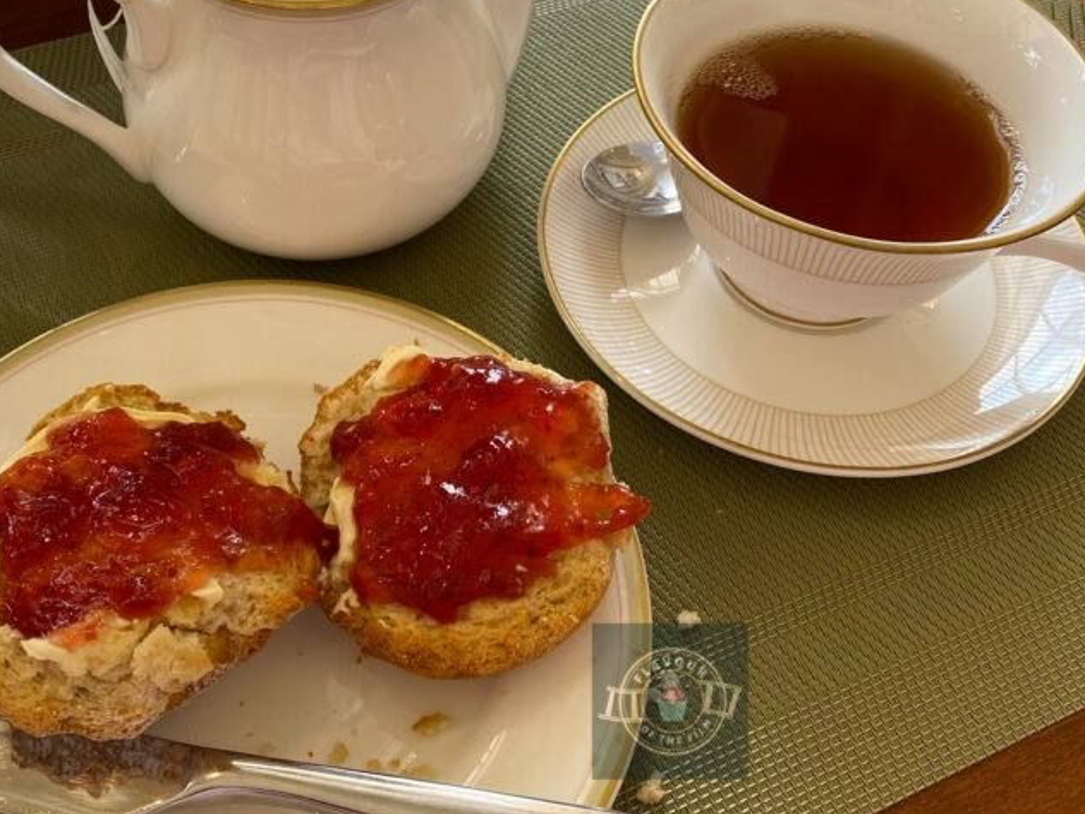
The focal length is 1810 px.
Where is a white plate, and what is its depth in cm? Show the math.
Location: (802, 373)
Endpoints: (543, 272), (1060, 404)
Size in pixels = √((1060 − 543)² + (404 − 272)²) = 534 px
Actual size ≈ 14.7 cm
Distance from the camera = focal length × actual size / size in pixels = 1810 × 14.7 / 534 = 49.8 cm
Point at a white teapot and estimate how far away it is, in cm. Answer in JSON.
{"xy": [299, 24], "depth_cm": 46.4}
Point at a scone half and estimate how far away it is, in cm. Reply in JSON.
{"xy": [122, 564], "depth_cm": 41.2}
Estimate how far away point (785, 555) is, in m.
0.468
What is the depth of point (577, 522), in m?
0.426
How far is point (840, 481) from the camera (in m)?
0.484
